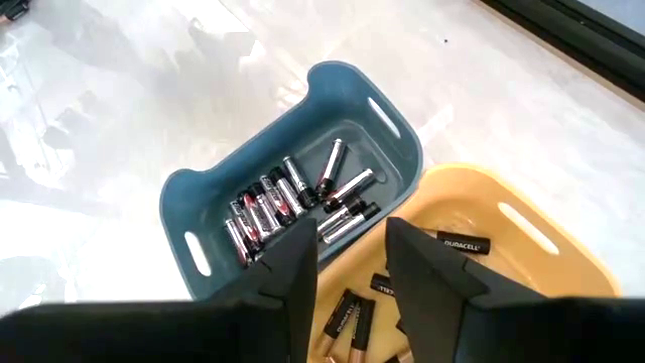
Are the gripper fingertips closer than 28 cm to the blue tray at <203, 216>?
Yes
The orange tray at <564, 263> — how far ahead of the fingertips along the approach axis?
3.2 cm
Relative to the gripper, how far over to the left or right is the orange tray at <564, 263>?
Right 10.3 cm
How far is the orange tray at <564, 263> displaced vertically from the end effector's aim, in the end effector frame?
Down 3.3 cm
